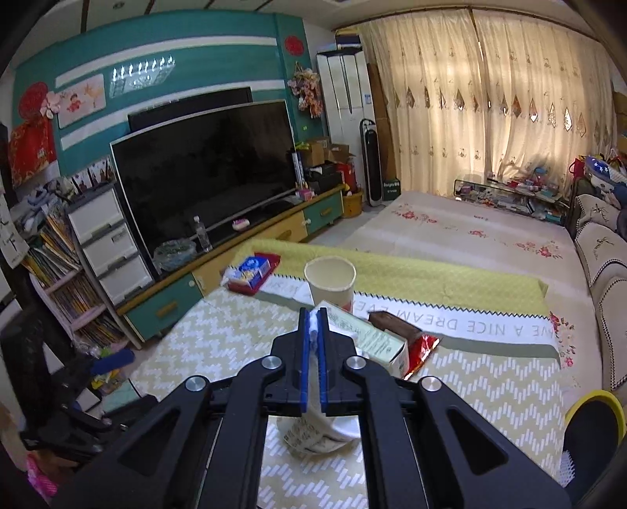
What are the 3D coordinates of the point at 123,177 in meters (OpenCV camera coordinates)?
(-1.142, -0.479, 1.077)

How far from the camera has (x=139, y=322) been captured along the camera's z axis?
1.146m

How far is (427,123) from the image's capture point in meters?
2.105

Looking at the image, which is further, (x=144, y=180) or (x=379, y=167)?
(x=379, y=167)

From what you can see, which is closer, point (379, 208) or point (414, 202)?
point (414, 202)

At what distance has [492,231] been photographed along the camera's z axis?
55.30 inches

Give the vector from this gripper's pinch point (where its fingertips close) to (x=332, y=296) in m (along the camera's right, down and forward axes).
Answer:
(0.025, 0.014, 0.164)

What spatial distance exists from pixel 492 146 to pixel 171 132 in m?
2.890

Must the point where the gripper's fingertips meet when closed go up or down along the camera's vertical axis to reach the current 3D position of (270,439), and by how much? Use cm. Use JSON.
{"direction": "down", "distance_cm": 16.5}

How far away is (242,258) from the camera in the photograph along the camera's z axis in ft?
1.758

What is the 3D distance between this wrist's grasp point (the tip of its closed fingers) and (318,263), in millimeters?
215

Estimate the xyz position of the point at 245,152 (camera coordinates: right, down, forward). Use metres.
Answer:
(-0.506, -0.796, 1.674)

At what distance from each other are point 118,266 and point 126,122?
98.8 cm

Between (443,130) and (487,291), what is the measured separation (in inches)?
99.08

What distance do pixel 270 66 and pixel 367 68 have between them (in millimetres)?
1039

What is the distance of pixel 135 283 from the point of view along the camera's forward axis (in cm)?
112.2

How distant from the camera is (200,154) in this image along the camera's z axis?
1.423 meters

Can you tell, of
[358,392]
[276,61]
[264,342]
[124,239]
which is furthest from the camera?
[276,61]

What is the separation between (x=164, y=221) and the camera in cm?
137.3

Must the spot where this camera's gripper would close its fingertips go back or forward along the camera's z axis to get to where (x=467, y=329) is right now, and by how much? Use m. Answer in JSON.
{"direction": "forward", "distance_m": 0.146}

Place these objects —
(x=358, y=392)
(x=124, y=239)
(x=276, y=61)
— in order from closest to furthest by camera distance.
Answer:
(x=358, y=392) < (x=124, y=239) < (x=276, y=61)

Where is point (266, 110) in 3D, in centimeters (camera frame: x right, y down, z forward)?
(-36.3, -117.6, 166.1)

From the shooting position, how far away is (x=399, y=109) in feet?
7.213

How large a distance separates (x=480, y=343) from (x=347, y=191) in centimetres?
218.9

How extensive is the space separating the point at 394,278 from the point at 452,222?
5.194 ft

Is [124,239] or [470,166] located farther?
[470,166]

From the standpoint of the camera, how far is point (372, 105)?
2.091 m
